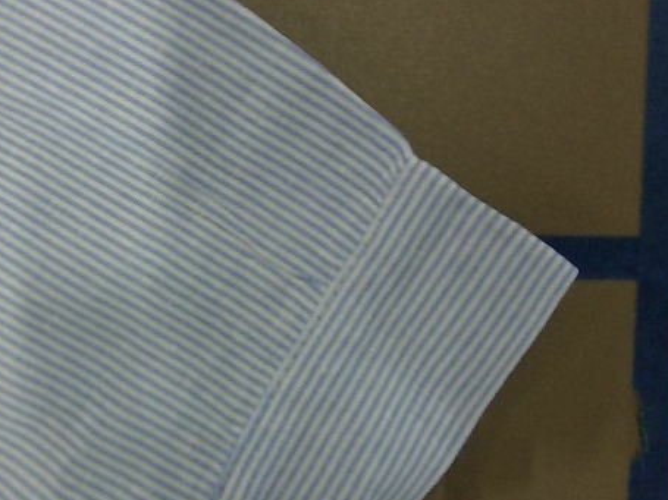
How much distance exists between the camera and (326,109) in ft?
0.503

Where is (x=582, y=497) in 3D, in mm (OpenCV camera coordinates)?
(57, 57, 163)

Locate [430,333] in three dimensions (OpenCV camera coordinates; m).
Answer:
(0.021, 0.019, 0.153)

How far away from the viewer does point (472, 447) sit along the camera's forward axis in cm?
16.1

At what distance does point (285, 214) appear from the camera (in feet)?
0.507

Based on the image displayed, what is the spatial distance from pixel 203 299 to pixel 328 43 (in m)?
0.065

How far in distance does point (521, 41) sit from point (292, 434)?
0.334 feet

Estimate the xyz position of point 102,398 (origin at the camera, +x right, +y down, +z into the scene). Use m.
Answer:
(-0.052, 0.033, 0.150)

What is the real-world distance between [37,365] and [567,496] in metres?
0.125

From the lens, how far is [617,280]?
15.9 cm

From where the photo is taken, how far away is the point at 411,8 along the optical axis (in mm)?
154

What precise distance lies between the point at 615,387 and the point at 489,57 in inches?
3.17

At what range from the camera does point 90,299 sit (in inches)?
5.94

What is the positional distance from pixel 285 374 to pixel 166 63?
2.96 inches

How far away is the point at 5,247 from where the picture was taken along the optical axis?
0.150 metres

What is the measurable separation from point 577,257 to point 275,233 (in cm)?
6.9

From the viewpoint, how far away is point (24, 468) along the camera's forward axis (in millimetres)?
147

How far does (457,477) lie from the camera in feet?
0.528
